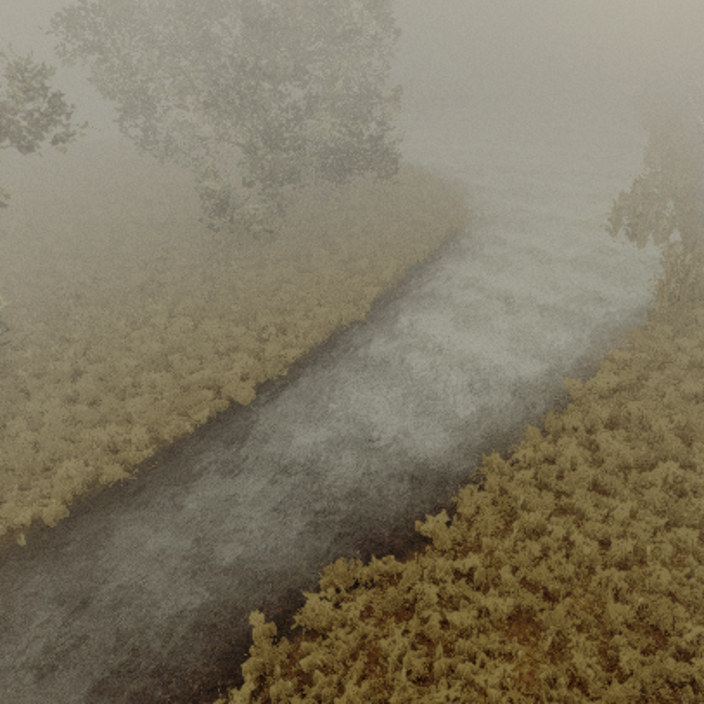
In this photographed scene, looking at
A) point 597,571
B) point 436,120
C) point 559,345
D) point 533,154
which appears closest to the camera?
point 597,571

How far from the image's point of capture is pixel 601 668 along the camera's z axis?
846cm

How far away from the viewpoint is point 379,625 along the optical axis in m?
10.1

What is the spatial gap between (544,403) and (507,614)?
6.65 meters

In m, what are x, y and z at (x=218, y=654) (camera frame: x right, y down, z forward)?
(-2.25, 5.27, 10.14)

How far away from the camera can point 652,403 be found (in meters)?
13.8

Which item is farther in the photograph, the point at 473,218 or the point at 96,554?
the point at 473,218

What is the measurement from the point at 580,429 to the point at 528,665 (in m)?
6.08

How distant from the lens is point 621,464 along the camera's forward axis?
12334mm

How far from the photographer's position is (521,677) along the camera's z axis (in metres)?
8.88

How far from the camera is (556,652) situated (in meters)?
9.11

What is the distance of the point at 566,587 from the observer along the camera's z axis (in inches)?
392

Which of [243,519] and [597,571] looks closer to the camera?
[597,571]

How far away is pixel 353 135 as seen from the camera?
82.8ft

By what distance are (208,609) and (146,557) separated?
2104 millimetres

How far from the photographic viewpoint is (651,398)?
14.3 metres

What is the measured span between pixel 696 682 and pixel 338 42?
93.0 ft

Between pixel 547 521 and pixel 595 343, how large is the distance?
8.40 metres

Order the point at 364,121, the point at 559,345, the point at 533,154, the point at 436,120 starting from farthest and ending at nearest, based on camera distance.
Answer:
the point at 436,120 → the point at 533,154 → the point at 364,121 → the point at 559,345

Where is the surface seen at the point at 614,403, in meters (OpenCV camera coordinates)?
(7.17, 1.40, 14.24)

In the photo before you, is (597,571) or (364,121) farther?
(364,121)
